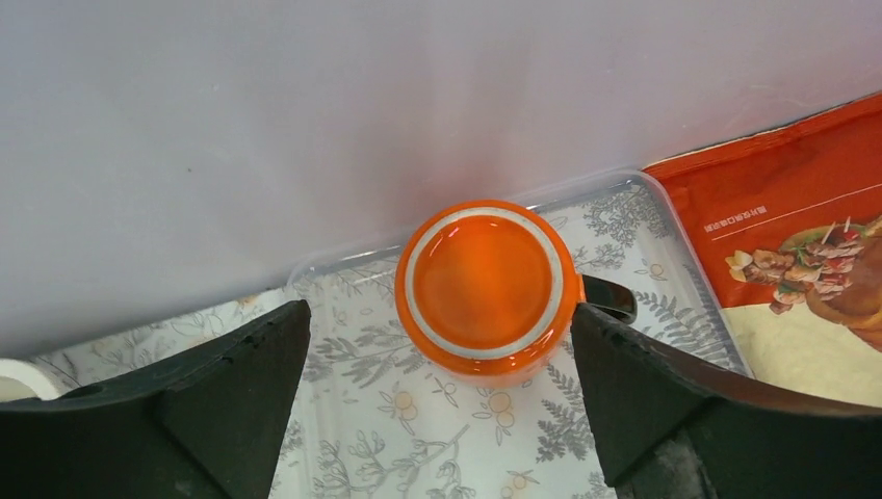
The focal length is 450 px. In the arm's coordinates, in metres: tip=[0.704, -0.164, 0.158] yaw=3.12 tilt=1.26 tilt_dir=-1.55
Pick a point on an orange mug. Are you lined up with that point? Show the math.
Orange mug: pixel (491, 286)
Where the gripper would land if lowered straight down: (453, 339)
Gap right in the image ≈ 0.018 m
Gap up in the image ≈ 0.022 m
Image right, in the arm's axes = (cos(yaw), sin(yaw)) = (cos(3.12), sin(3.12)) = (-1.000, 0.022)
Image up, in the arm's axes = (-sin(yaw), cos(yaw)) = (-0.022, -1.000)
Move = gap right × image right + gap up × image up = 0.018 × (-1.000, 0.022) + 0.022 × (-0.022, -1.000) = (-0.018, -0.022) m
Target = tip + move = (0.704, -0.164) + (-0.018, -0.022) = (0.686, -0.186) m
Distance to move = √((-0.018)² + (-0.022)²) = 0.028 m
Lined up (within 0.02 m)? 0.028 ≥ 0.02, so no
